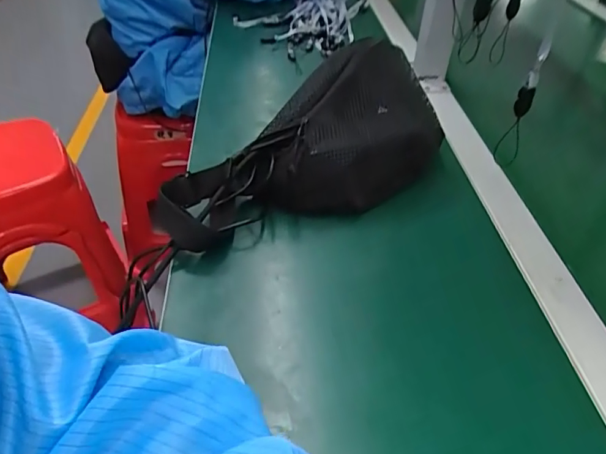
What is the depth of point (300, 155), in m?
0.410
